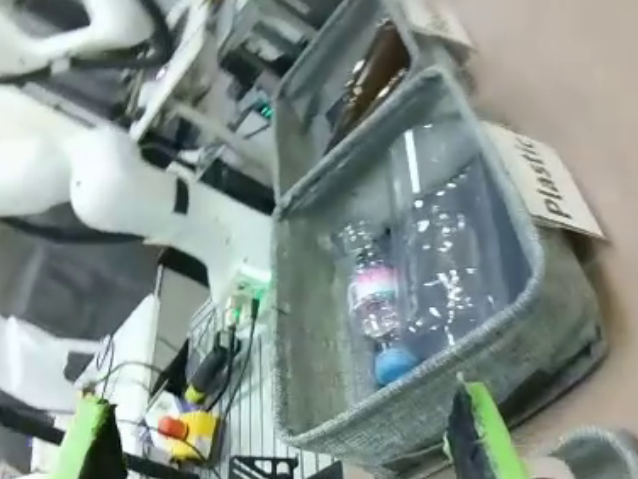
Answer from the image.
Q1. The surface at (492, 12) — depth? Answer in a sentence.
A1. The surface at (492, 12) has a depth from the camera of 63.1 cm.

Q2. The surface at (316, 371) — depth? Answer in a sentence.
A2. The surface at (316, 371) has a depth from the camera of 48.8 cm.

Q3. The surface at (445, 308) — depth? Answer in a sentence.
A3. The surface at (445, 308) has a depth from the camera of 48.7 cm.

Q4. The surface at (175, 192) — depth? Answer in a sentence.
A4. The surface at (175, 192) has a depth from the camera of 93.3 cm.

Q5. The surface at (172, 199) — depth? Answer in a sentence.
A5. The surface at (172, 199) has a depth from the camera of 92.7 cm.

